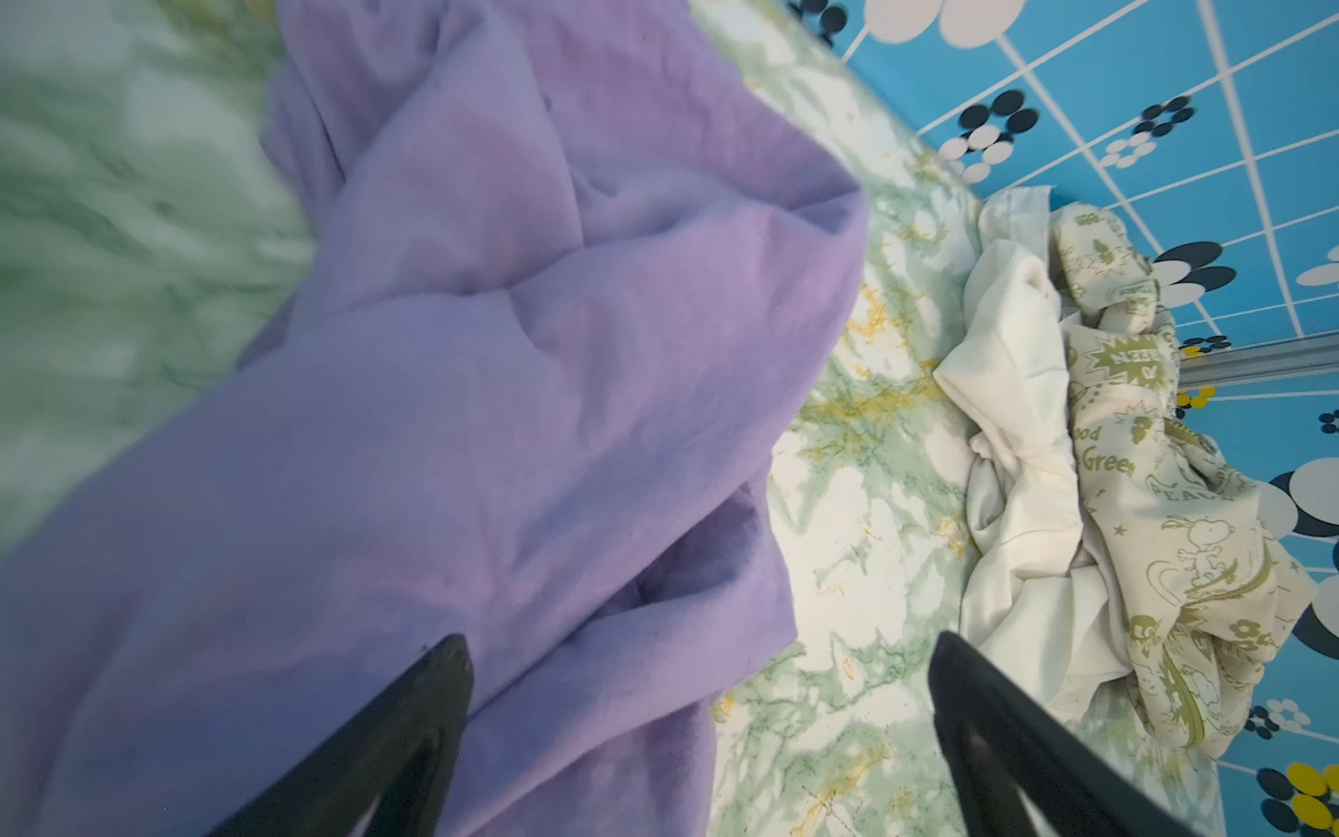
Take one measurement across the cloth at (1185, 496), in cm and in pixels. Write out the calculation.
Real size ≈ 47.8 cm
Edges: (1103, 210), (1247, 713)
Apparent size = √((1247 − 1103)² + (713 − 210)²) = 523 px
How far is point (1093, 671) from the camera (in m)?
0.350
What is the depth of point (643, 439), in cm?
17.5
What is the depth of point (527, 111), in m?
0.154
